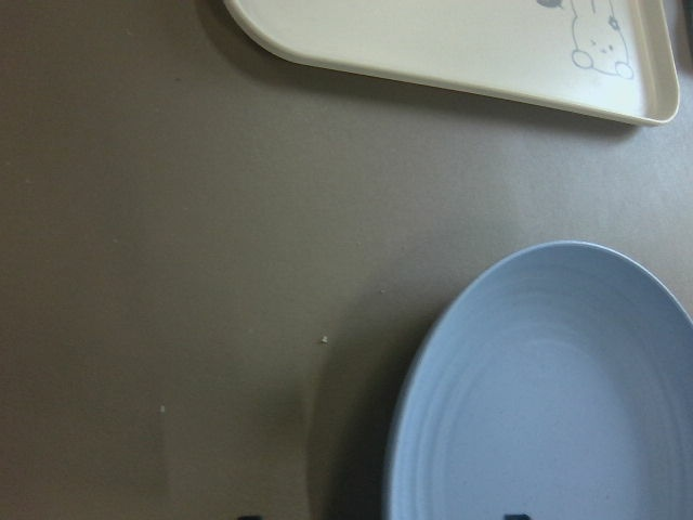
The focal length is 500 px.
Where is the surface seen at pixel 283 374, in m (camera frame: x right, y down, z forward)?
(-0.025, 0.044, 0.198)

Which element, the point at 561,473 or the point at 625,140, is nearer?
the point at 561,473

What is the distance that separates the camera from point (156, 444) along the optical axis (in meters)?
0.175

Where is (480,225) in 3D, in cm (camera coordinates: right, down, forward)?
(6.7, -1.9, 25.5)

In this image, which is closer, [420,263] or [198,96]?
[198,96]

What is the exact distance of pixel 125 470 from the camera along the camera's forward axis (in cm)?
16.9

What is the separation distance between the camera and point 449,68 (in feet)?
0.852

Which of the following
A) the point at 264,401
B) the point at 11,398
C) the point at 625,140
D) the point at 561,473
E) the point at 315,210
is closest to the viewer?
the point at 11,398

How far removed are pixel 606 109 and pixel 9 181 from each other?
31.5cm

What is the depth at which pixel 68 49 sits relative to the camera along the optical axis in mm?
183

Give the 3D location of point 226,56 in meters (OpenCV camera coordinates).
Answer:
(-0.050, -0.086, 0.209)

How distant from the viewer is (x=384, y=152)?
9.31 inches

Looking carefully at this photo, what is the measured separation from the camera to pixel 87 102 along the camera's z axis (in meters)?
0.183

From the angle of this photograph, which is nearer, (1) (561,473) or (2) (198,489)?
(2) (198,489)

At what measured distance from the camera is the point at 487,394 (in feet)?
0.775

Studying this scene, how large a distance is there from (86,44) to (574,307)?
0.251m

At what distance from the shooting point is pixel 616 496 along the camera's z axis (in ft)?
0.866

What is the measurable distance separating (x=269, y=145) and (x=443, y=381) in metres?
0.127

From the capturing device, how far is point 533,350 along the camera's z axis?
25.3 centimetres

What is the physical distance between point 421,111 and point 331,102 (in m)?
0.049

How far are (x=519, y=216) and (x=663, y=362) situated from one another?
0.389ft

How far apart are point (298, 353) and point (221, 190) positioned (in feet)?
0.236

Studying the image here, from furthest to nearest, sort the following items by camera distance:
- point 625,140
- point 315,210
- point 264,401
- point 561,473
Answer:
point 625,140
point 561,473
point 315,210
point 264,401
